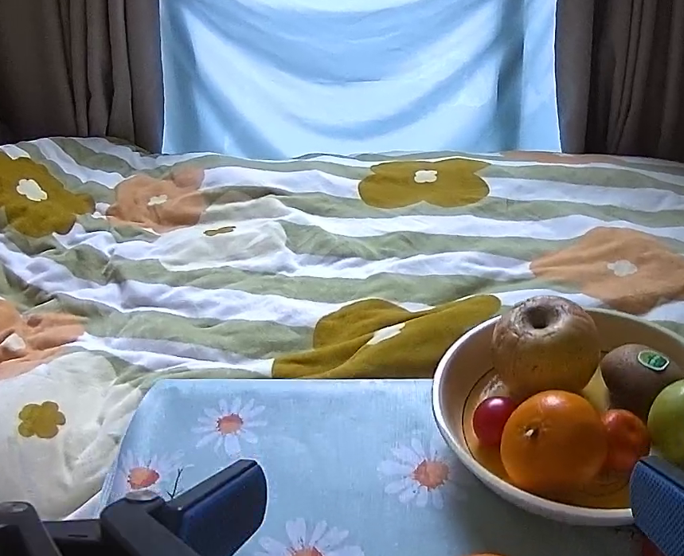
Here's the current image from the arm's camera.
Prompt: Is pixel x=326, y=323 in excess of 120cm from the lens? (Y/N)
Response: N

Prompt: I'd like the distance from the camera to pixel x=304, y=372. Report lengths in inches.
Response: Close to 29.2in.

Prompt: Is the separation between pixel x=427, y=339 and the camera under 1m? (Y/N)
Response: Y

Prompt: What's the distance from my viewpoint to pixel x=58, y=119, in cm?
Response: Somewhere near 151.9cm.

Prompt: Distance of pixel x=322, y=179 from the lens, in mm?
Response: It's roughly 1247mm from the lens.

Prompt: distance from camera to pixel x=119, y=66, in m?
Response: Depth: 1.507m.

